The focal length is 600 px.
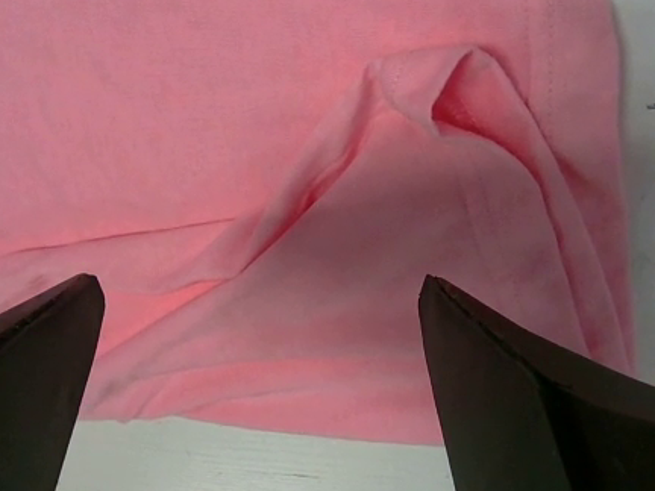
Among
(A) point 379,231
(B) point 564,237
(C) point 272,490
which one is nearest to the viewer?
(B) point 564,237

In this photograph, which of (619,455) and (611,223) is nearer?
(619,455)

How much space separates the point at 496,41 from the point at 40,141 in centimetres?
18.6

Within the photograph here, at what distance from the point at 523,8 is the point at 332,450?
190 mm

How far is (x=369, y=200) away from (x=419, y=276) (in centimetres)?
3.2

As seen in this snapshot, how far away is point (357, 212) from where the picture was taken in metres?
0.21

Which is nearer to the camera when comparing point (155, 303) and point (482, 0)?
point (482, 0)

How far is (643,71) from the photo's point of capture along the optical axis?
0.17 metres

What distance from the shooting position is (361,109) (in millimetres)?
193

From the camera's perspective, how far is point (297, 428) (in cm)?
26.4

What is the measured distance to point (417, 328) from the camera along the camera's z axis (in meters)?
0.22

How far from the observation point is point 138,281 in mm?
258

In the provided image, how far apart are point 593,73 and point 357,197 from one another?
81 mm

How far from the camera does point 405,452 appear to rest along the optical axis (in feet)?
0.82

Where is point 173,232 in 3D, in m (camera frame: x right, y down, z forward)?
(-0.063, -0.005, 0.240)

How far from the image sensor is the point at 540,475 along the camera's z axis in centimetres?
8.5

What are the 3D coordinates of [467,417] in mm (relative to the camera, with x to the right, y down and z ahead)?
(27, 33, 116)

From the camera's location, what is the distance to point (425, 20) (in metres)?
0.18

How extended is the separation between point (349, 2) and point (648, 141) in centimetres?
9.5

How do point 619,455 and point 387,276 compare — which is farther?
point 387,276

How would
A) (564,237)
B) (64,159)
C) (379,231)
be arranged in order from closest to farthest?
(564,237) < (379,231) < (64,159)

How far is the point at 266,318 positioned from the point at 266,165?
0.07 metres

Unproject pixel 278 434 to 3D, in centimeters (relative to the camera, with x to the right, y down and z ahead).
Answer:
(-2.2, 8.5, 27.0)
